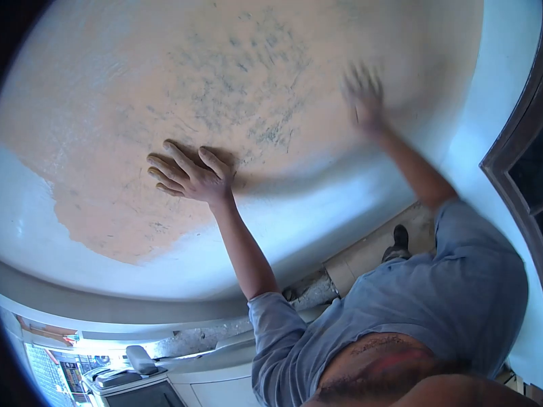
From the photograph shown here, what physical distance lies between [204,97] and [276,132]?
14.9cm

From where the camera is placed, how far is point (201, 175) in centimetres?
33.8

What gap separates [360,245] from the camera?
1.406 meters

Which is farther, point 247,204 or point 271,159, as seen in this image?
point 247,204

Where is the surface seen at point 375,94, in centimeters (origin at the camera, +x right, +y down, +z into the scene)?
(19.4, -21.4, 32.6)

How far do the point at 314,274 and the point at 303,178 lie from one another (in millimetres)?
1328

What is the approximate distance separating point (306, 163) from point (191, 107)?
29.0 centimetres

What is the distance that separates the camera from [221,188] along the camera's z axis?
365 mm

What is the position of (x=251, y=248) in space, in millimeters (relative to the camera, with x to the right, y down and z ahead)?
(-43, 93, 426)

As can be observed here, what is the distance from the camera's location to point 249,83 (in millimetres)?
264

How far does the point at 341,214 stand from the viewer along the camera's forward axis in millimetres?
852

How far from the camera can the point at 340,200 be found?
70.8 centimetres

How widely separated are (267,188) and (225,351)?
1132 mm

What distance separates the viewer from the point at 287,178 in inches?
19.24

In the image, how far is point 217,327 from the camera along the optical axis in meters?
2.128

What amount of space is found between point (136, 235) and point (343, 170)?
56.8 centimetres

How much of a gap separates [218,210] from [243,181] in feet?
0.269

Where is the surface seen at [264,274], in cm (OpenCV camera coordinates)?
(-1.8, 15.0, 42.2)

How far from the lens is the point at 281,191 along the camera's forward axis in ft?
1.717
